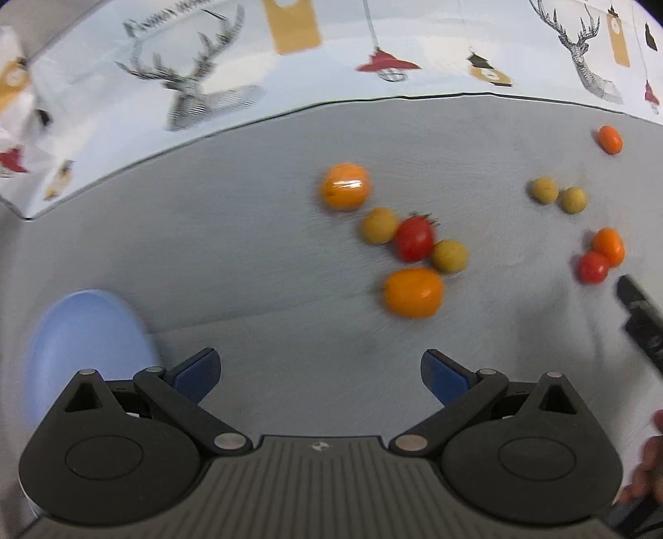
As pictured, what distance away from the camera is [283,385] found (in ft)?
0.671

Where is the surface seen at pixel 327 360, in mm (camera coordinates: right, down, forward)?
(3, 57, 208)

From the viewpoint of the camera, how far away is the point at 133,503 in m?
0.035

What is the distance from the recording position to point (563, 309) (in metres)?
0.198

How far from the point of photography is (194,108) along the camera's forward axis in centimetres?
31.4

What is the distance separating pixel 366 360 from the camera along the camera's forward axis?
0.672ft

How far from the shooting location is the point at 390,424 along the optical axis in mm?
187

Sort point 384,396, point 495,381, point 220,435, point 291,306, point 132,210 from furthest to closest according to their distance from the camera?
point 132,210, point 291,306, point 384,396, point 495,381, point 220,435

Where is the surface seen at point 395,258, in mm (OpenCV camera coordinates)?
(54, -14, 228)

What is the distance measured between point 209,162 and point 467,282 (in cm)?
26.2

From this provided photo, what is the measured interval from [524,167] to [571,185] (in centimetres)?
6.1

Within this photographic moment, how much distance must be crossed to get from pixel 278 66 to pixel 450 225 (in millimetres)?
287

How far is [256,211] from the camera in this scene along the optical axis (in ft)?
0.838

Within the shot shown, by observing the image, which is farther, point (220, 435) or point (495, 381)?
point (495, 381)

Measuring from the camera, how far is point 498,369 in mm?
191

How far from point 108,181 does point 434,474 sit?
408 millimetres

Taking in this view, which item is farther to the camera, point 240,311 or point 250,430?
point 240,311

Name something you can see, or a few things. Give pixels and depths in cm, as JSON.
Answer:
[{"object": "orange", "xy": [344, 186], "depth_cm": 22.3}, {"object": "red tomato", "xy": [414, 239], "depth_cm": 20.9}, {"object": "blue plate", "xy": [89, 344], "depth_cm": 22.2}, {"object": "yellow-green fruit", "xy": [379, 226], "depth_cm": 21.9}]
